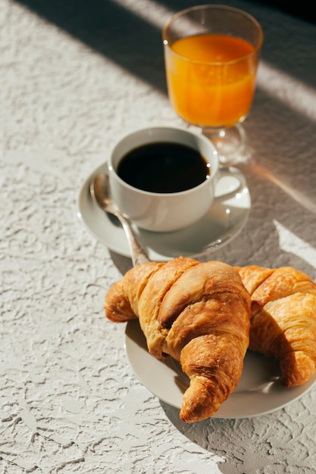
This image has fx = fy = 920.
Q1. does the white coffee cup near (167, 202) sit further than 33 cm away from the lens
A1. Yep

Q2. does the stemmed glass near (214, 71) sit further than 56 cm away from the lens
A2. Yep

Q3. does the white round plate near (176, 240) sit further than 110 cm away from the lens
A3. Nope

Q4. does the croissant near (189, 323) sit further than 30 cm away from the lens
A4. Yep

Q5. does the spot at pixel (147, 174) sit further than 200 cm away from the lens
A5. Nope

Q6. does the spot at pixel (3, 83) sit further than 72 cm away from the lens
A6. Yep

